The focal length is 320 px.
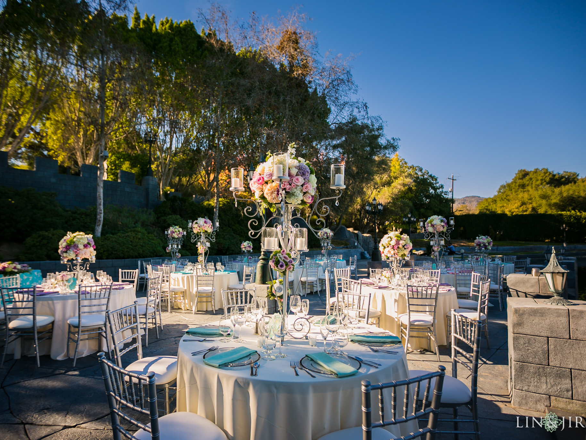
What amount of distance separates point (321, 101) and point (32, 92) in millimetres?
14284

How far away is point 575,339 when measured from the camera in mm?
2981

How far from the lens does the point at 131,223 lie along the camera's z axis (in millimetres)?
13707

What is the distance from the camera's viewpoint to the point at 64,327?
188 inches

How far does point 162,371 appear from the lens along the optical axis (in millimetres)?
2933

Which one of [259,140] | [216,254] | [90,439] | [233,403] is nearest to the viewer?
[233,403]

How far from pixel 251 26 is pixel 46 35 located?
9.47 meters

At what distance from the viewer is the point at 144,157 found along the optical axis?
2388cm

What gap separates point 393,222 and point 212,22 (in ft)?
81.7

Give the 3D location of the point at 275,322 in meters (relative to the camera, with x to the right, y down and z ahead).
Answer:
(-0.15, 0.87, 2.76)

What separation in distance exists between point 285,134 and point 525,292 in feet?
48.1

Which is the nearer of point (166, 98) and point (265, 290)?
point (265, 290)

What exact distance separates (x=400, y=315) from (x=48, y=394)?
4836 mm

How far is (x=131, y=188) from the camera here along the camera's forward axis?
16503 mm

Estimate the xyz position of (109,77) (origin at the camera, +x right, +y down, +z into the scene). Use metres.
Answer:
(-7.24, -5.61, 12.56)

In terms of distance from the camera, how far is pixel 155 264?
36.9ft

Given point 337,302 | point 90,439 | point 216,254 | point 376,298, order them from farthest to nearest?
1. point 216,254
2. point 376,298
3. point 337,302
4. point 90,439

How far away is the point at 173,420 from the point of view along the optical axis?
7.00ft

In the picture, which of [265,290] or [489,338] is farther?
[489,338]

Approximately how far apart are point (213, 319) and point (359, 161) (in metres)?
15.1

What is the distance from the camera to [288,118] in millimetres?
17610

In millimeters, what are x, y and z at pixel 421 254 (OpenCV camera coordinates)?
(9201, 2484, 23534)

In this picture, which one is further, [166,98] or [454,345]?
[166,98]
